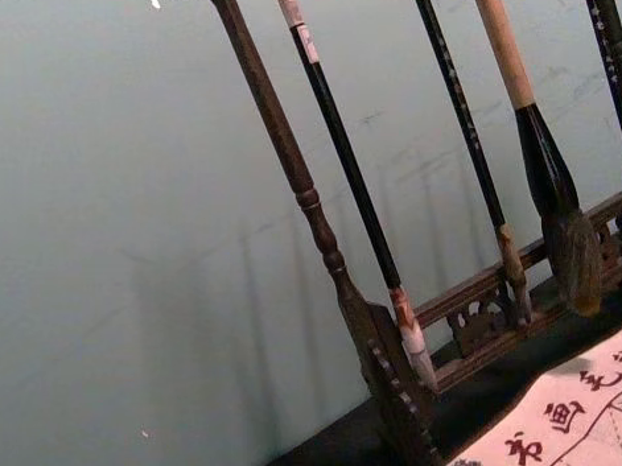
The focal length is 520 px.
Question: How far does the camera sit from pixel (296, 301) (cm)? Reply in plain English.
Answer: I'd say 34.2 centimetres.

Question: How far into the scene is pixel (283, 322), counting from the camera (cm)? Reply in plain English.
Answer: Roughly 34.1 centimetres from the viewpoint.

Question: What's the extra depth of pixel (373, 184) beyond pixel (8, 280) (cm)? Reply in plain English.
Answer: 6.9 centimetres.

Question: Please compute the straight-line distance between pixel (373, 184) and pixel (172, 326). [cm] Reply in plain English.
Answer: My estimate is 16.1 centimetres.

